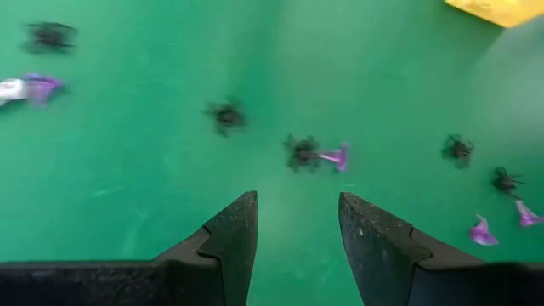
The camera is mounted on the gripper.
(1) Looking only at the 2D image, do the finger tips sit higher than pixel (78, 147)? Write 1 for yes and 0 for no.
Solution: 0
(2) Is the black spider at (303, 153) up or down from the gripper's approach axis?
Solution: down
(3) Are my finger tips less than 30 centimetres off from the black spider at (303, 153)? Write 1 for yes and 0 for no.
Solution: 1
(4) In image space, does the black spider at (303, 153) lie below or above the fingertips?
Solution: above
